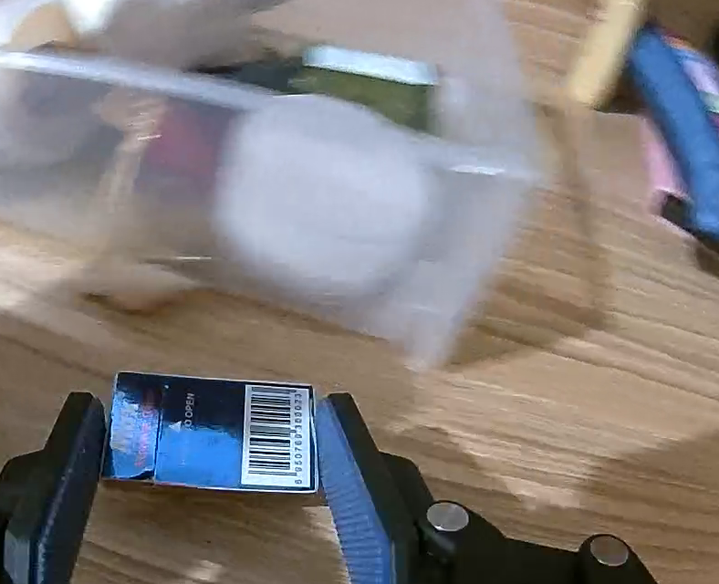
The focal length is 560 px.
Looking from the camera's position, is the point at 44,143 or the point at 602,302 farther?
the point at 602,302

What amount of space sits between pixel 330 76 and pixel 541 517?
16.1 centimetres

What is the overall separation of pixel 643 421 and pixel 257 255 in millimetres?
149

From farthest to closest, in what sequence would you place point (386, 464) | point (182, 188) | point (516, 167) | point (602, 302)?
1. point (602, 302)
2. point (182, 188)
3. point (516, 167)
4. point (386, 464)

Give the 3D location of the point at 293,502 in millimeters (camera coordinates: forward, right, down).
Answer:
(139, -15, 54)

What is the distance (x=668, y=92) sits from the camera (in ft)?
0.87

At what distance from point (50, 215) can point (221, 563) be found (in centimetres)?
12.2

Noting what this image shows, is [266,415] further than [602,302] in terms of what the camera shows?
No

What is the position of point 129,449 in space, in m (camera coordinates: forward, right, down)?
(0.110, -0.048, 0.034)

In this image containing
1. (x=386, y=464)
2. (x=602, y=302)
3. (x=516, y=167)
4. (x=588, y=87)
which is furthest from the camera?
(x=588, y=87)

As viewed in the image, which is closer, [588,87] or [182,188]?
[182,188]

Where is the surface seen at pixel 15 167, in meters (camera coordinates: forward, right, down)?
(0.149, -0.105, -0.040)

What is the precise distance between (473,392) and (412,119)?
0.10m

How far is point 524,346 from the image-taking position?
19.4 cm

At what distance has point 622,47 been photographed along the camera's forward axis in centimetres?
30.0

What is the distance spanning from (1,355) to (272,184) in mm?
95

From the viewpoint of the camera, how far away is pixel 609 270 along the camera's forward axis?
234 mm

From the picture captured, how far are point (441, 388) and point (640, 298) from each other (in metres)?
0.12

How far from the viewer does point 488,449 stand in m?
0.16

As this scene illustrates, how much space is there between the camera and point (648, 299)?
0.23m

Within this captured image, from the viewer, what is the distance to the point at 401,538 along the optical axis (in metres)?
0.08

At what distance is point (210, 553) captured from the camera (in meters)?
0.12

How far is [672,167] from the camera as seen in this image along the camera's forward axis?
10.21 inches
